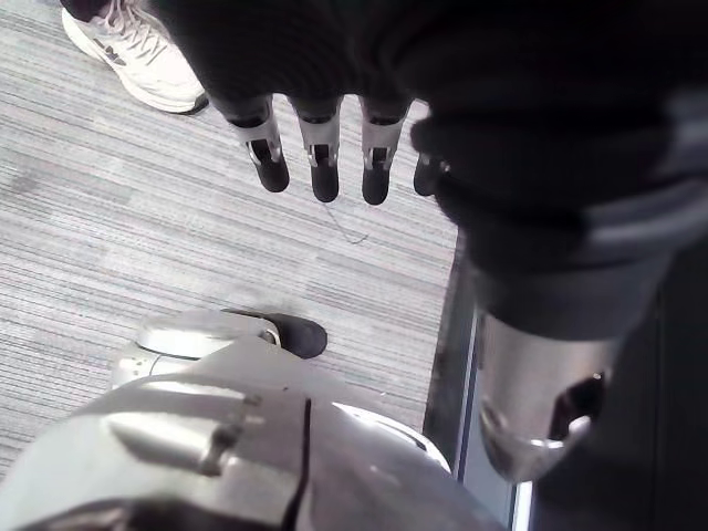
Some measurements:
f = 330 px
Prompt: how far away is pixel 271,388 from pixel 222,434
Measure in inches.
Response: 1.5 in

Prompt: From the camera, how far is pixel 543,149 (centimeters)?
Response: 5.2 cm

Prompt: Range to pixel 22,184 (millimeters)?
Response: 502 mm

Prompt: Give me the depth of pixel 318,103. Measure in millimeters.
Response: 105 mm

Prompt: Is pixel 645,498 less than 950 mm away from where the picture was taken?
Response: yes

